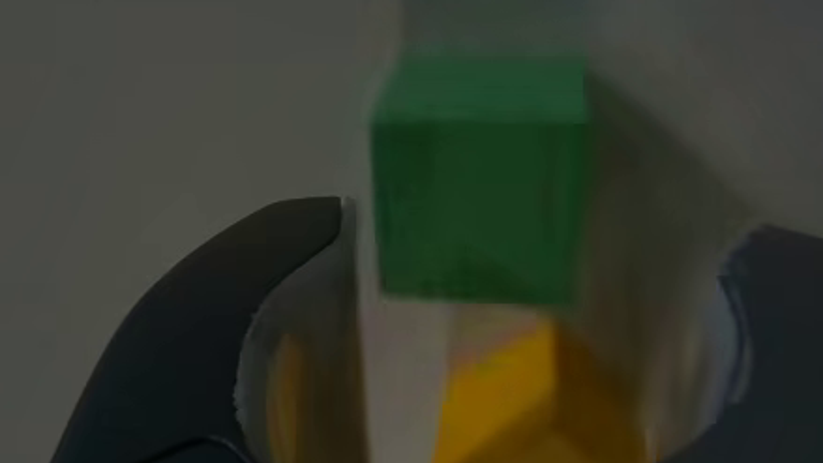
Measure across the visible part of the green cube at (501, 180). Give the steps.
Real span ≈ 3.5 cm
Opposite edges: (373, 178), (585, 182)
Span in pixels = sqrt((585 - 373)^2 + (182 - 178)^2) = 212 px
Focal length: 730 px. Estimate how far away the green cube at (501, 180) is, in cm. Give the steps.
Depth = focal length * real span / span in pixels = 730 * 3.5 / 212 = 12.1 cm
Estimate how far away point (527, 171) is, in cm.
11.9
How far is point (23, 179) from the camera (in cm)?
20.8
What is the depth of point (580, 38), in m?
0.154
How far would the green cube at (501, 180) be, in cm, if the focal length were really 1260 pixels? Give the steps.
Depth = focal length * real span / span in pixels = 1260 * 3.5 / 212 = 20.8 cm
